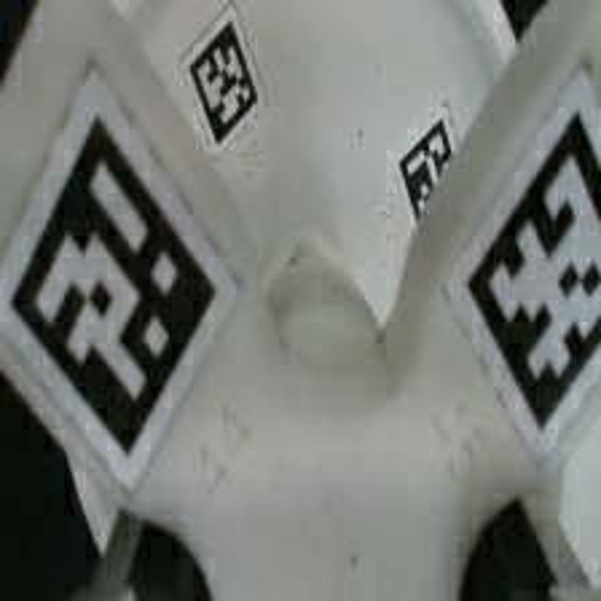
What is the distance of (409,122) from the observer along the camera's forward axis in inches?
6.75

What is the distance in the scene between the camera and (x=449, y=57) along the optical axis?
6.60 inches

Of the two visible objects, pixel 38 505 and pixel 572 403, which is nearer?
pixel 572 403

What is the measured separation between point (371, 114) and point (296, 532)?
5.07 inches

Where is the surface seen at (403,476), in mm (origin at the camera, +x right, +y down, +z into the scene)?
(14, 14, 60)

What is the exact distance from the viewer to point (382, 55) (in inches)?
6.62

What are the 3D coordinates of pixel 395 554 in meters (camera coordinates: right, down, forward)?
(0.013, 0.021, 0.062)

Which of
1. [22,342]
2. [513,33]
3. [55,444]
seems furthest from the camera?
[55,444]

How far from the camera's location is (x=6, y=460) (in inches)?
7.32

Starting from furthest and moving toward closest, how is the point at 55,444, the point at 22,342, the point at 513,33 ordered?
1. the point at 55,444
2. the point at 513,33
3. the point at 22,342

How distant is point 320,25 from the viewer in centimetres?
16.7

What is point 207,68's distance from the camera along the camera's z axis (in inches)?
6.63

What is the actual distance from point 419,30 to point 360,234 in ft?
0.165

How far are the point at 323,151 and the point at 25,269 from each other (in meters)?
0.132

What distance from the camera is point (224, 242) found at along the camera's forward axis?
0.172ft

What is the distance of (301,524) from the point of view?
0.061 meters

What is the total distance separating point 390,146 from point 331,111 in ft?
0.083

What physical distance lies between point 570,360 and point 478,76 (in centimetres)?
12.1

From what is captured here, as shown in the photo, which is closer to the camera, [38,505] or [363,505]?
[363,505]

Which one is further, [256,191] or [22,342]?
[256,191]

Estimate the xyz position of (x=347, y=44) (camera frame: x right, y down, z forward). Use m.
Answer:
(0.017, -0.056, 0.168)

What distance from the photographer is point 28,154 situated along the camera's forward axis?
0.158 feet
